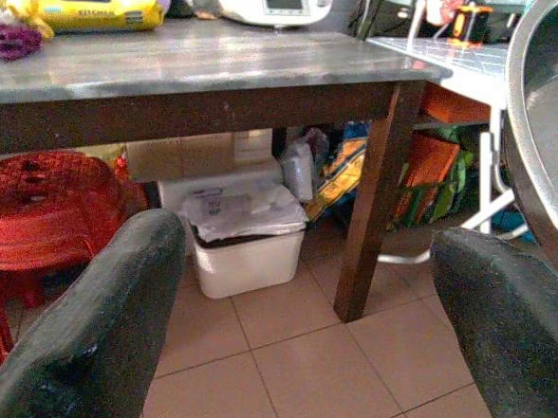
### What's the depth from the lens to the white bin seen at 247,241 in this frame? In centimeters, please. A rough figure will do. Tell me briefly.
About 100 cm.

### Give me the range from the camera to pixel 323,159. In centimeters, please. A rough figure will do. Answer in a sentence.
It's 117 cm away.

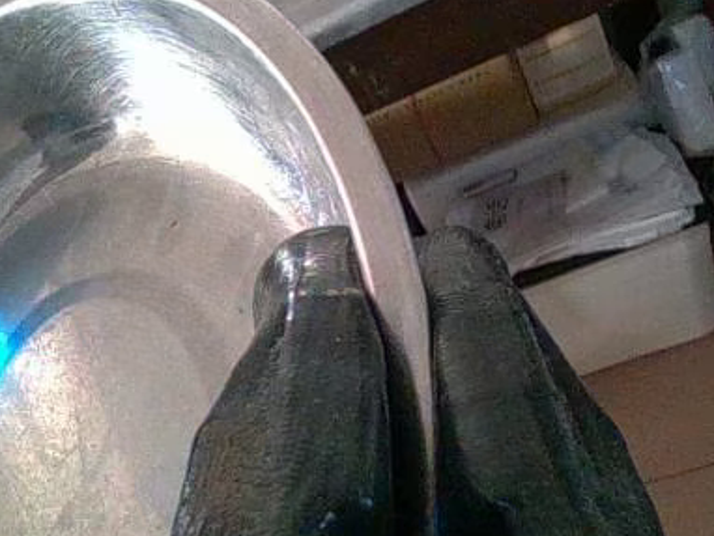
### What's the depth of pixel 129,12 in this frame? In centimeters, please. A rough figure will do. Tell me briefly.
About 12 cm.

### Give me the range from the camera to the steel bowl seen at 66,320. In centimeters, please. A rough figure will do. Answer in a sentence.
It's 16 cm away.

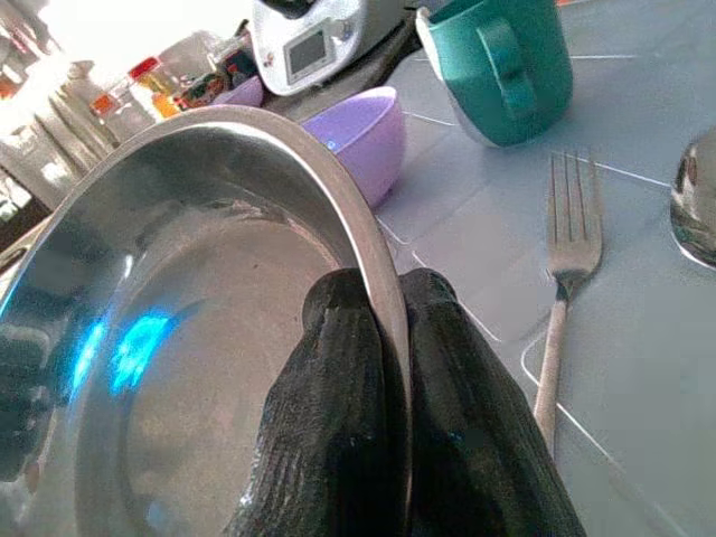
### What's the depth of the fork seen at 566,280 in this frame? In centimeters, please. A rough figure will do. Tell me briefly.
About 18 cm.

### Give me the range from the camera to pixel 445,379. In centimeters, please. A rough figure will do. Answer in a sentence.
It's 6 cm away.

